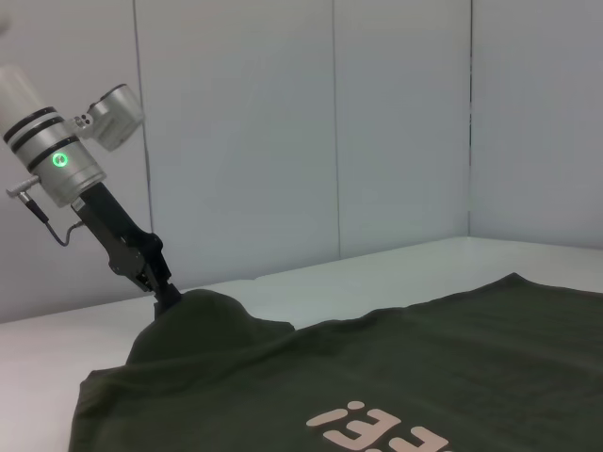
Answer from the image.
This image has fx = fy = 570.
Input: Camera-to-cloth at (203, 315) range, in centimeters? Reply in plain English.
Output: Roughly 59.0 cm.
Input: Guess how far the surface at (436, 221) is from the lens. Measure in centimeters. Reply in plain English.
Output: It's 130.7 cm away.
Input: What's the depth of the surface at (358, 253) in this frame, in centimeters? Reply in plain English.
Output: It's roughly 118.2 cm from the lens.
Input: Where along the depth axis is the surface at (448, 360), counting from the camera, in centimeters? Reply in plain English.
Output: Around 55.2 cm.
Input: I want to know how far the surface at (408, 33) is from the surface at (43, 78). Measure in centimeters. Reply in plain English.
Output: Looks like 73.1 cm.
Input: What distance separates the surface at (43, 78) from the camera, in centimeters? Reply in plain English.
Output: 80.8 cm or so.
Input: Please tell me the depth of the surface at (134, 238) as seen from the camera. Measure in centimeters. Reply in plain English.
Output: I'd estimate 62.1 cm.
